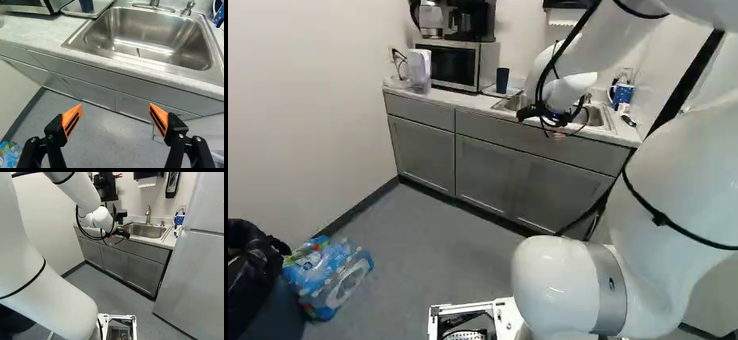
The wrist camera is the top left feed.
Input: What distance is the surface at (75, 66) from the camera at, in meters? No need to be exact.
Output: approx. 0.38 m
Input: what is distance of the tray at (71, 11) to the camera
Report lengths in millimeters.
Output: approx. 470 mm
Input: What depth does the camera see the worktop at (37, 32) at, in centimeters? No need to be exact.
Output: approx. 42 cm
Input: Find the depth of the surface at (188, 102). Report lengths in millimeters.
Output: approx. 330 mm
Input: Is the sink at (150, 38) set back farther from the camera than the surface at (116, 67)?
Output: yes
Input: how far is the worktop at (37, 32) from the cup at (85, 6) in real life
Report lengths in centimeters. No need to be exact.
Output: approx. 29 cm
